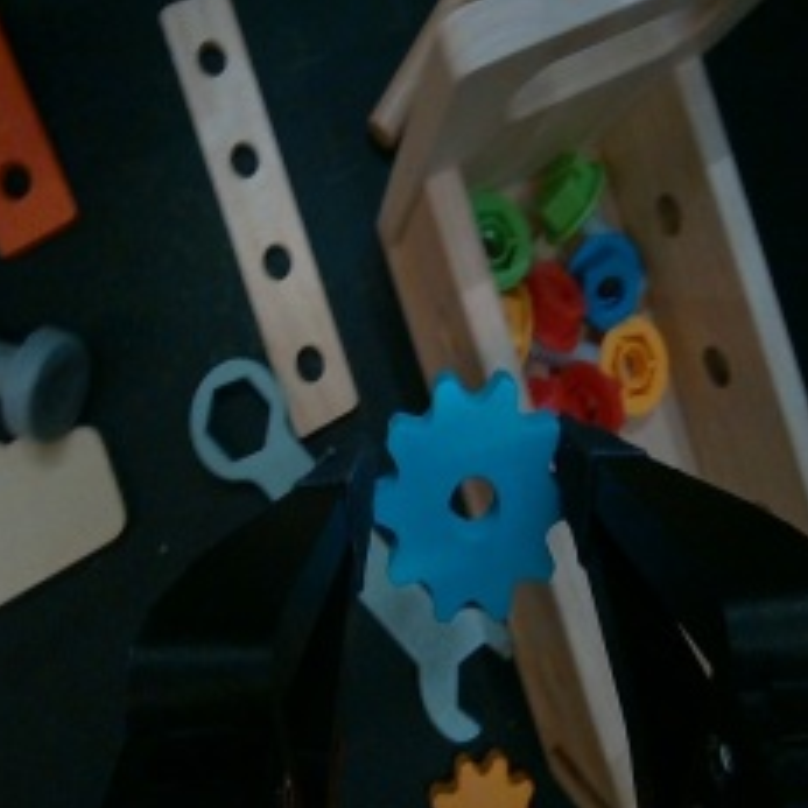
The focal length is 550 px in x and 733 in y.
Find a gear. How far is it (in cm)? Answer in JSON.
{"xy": [484, 795], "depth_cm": 23.2}
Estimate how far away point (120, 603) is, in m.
0.214
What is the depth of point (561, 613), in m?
0.178
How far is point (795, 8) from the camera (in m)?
0.294
